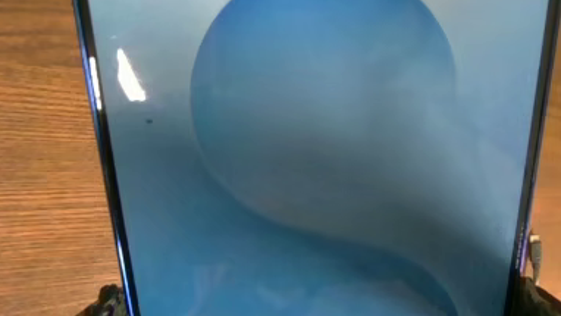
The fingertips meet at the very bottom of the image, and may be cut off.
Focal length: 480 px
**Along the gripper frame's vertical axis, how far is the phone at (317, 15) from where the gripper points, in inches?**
2.3 up

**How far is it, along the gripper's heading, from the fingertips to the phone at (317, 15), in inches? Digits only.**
0.2

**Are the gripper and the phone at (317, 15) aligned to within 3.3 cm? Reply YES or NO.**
NO

